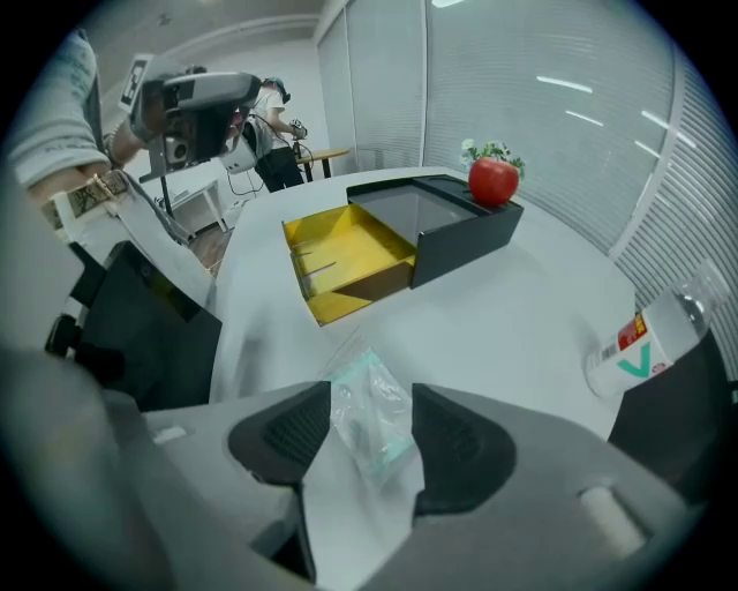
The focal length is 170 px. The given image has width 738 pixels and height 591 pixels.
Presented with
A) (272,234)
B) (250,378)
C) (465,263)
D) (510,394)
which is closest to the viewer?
(510,394)

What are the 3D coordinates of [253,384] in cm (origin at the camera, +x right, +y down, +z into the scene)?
(-12.1, 9.0, 14.7)

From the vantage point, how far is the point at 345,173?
2.187m

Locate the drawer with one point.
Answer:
[345,260]

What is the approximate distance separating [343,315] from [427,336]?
0.314 feet

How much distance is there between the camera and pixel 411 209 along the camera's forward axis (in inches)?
9.47

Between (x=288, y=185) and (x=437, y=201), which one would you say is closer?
(x=437, y=201)

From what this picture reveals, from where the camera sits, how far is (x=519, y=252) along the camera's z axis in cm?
27.5

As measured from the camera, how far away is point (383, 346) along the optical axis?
173mm

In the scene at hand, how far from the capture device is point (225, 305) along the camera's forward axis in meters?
0.215

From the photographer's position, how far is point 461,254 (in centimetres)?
22.5

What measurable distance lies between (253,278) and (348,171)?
2463mm

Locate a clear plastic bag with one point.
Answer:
(370, 414)

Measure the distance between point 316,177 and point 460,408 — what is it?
10.618 feet

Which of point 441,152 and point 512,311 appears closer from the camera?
point 512,311

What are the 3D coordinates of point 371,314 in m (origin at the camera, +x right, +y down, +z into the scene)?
(0.001, 0.021, 0.199)

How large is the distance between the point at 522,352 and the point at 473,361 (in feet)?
0.224

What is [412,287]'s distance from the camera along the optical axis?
0.717ft

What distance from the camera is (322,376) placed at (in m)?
0.155
